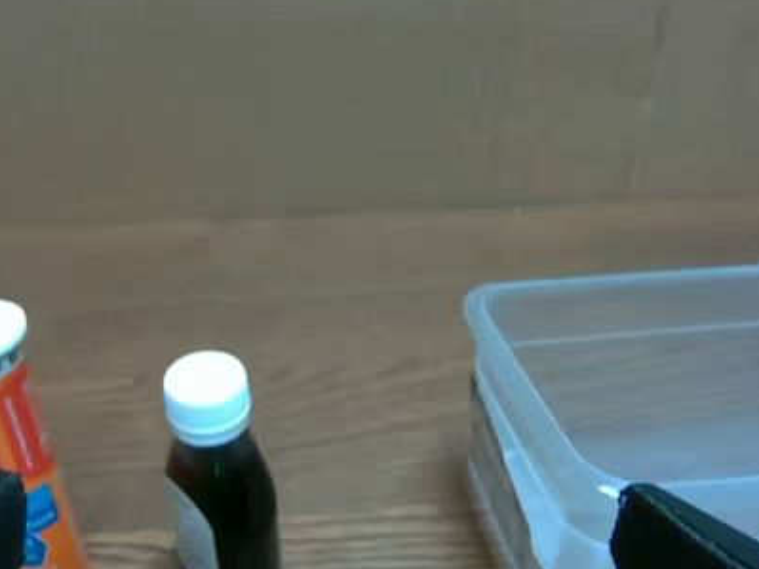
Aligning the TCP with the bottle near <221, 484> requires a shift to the left.
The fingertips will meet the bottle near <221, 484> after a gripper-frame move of 34 millimeters to the left, 87 millimeters down and 96 millimeters forward.
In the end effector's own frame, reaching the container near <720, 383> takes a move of 221 millimeters to the right, 123 millimeters down and 210 millimeters forward.
